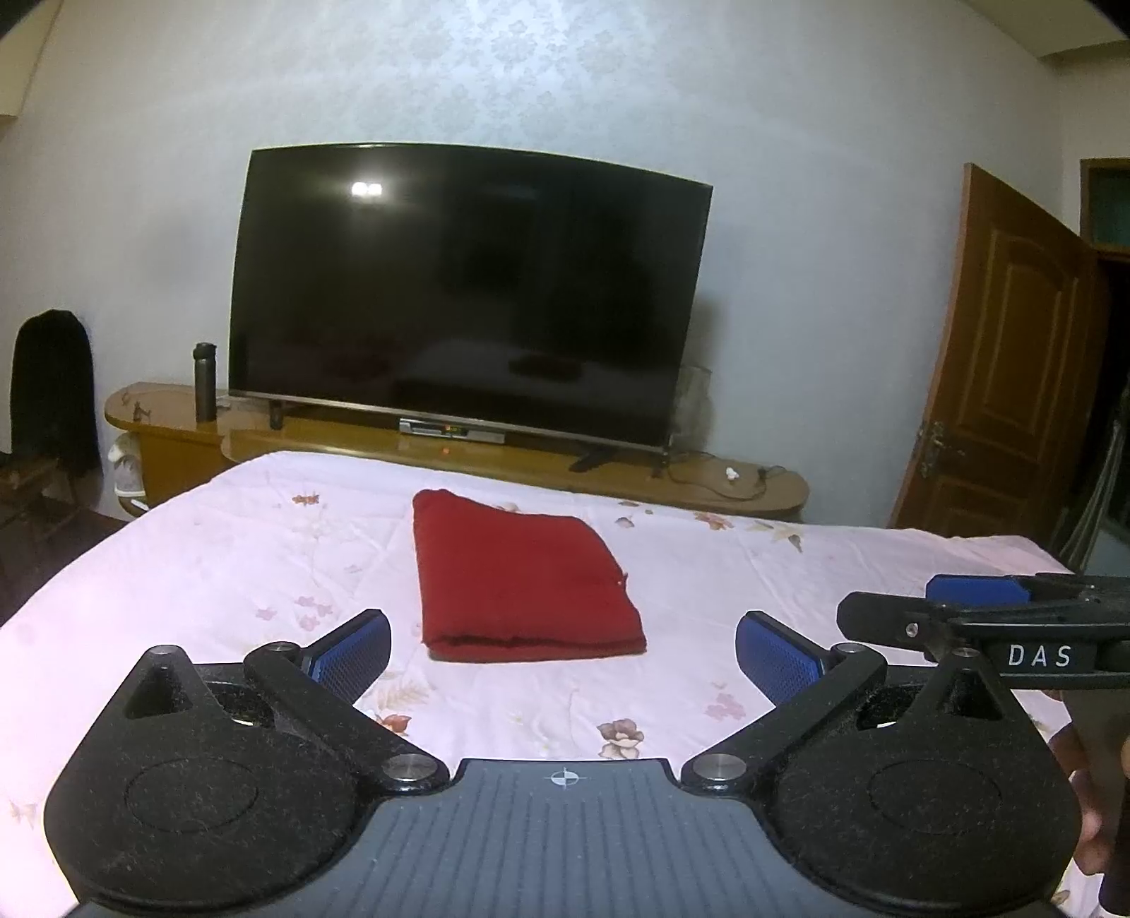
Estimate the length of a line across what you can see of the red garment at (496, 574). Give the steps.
Actual size ~ 22.8 cm
Opposite edges: (419, 577), (621, 571)
Size in pixels = sqrt((621 - 419)**2 + (577 - 571)**2) = 202 px
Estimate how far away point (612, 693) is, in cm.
46.1
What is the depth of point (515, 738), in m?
0.39
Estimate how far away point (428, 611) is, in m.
0.49
